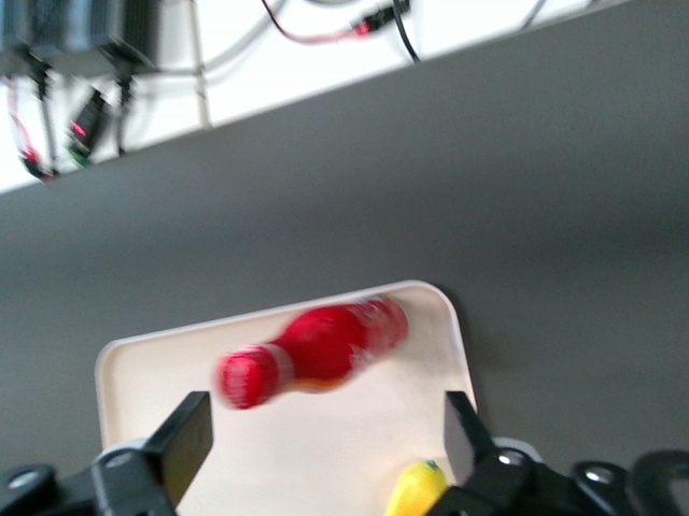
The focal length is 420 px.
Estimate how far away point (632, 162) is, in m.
0.315
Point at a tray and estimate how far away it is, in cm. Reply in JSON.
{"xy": [303, 454], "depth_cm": 36.7}
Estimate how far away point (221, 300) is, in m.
0.410
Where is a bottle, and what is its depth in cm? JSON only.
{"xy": [334, 341], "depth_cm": 22.0}
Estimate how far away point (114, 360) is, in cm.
43.7
